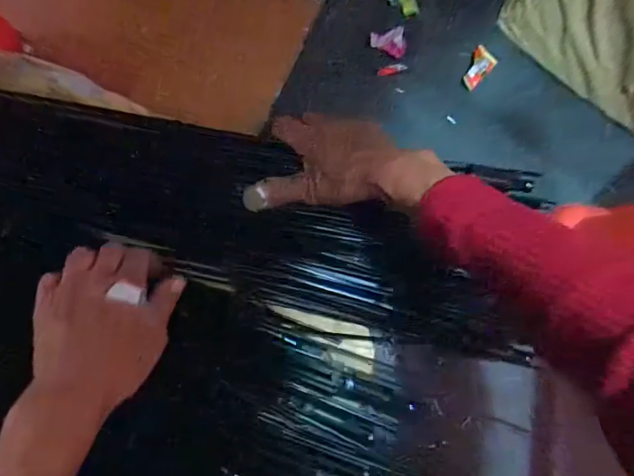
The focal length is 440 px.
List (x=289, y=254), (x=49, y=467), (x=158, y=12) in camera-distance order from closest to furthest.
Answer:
(x=49, y=467) < (x=289, y=254) < (x=158, y=12)

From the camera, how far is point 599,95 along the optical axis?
49.1 centimetres

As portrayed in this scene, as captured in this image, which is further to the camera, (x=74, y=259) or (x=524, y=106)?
(x=524, y=106)

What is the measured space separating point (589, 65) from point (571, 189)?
0.419 ft

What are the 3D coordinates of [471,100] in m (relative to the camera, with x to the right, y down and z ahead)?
(0.175, -0.156, 0.511)

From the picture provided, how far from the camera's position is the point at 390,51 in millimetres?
496

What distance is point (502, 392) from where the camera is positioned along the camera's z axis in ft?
1.506

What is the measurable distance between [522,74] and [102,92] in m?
0.465

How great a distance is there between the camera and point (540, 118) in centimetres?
51.0

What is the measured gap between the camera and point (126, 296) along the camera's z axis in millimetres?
315

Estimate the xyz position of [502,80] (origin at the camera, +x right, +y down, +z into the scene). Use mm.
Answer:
(214, -182, 523)

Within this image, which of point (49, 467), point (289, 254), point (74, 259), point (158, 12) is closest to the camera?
point (49, 467)

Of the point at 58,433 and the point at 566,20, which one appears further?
the point at 566,20

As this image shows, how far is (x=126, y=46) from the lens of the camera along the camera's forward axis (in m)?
0.505

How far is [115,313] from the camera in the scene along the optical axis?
0.305 metres

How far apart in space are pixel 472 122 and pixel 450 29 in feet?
0.368

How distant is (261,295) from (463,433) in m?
0.263

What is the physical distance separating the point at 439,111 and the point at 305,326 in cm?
28.1

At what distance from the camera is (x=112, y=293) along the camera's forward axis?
0.312m

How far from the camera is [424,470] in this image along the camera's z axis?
0.492 meters

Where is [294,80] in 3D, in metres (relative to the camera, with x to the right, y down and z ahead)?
(-0.027, -0.178, 0.497)

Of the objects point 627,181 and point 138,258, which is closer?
point 138,258

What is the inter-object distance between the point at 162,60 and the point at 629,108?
52.1 centimetres
